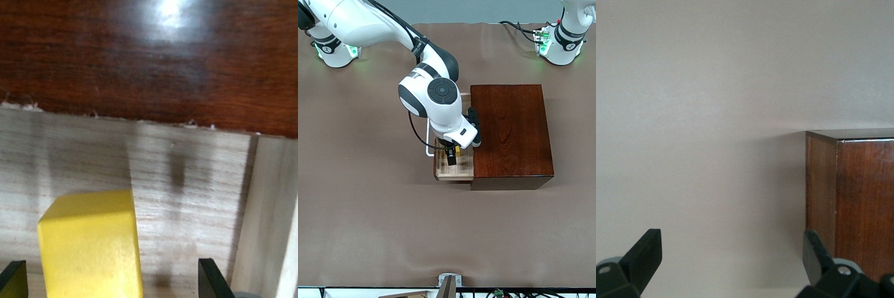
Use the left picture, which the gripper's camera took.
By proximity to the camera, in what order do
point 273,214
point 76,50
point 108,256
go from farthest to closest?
point 273,214 → point 108,256 → point 76,50

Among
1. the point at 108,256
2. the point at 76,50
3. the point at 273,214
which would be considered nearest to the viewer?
the point at 76,50

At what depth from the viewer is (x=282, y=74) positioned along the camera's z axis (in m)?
0.106

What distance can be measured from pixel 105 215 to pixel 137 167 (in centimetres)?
5.5

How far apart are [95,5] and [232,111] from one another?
5.9cm

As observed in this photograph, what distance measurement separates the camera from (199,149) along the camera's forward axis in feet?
0.644

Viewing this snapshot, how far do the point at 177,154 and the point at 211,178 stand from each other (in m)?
0.029

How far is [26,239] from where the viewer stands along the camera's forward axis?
19.0 cm

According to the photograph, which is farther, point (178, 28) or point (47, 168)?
point (47, 168)

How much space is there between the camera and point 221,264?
20.6 cm

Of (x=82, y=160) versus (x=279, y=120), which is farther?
(x=82, y=160)

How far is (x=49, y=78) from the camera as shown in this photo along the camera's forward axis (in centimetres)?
9.7

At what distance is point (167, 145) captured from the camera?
0.636ft

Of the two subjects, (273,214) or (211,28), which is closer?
(211,28)

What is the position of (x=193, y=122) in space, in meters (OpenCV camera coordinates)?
(0.016, -0.009, 0.104)

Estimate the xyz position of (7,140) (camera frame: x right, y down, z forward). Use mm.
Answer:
(-92, -6, 183)

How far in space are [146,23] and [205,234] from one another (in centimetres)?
15.0

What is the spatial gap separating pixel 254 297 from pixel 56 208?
130 millimetres

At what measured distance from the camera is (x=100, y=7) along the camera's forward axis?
9.7cm

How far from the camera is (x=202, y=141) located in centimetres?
19.6

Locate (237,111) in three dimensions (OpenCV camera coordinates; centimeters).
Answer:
(3.1, -1.3, 10.5)

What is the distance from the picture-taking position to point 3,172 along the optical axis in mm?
185

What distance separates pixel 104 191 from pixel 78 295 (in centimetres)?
6.7
